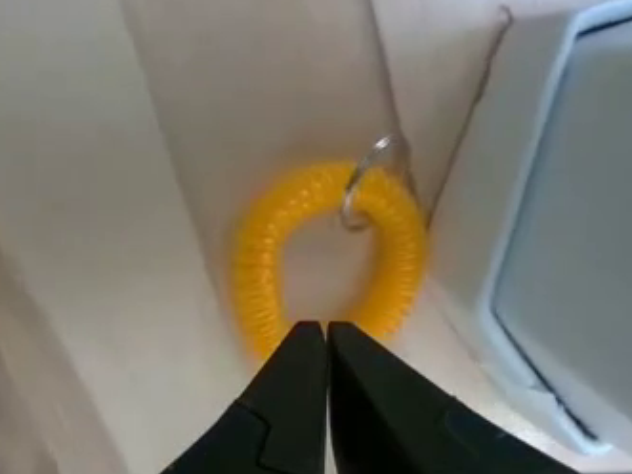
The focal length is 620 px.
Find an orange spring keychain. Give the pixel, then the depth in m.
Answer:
[327, 272], 0.146 m

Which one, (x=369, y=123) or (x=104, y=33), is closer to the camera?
(x=104, y=33)

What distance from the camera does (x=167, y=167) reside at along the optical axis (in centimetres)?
12.3

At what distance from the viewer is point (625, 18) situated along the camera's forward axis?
0.140m

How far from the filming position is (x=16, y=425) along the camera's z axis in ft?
0.386

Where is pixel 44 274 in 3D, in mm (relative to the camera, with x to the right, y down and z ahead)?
(-52, 7, 115)

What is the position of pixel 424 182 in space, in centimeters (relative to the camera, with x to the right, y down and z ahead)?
(2.6, -1.3, 15.4)

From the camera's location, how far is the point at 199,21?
121mm

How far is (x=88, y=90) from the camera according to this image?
0.113 meters

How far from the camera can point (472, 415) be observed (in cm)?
7.2

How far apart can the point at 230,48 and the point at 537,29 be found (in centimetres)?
7.0

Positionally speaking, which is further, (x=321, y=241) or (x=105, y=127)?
(x=321, y=241)

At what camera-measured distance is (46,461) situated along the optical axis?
122 mm

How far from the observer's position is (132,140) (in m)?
0.118

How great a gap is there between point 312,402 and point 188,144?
6.7 cm

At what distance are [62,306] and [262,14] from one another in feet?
0.231

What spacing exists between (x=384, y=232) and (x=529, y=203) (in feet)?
0.108

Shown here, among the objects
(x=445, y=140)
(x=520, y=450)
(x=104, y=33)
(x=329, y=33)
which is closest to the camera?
(x=520, y=450)
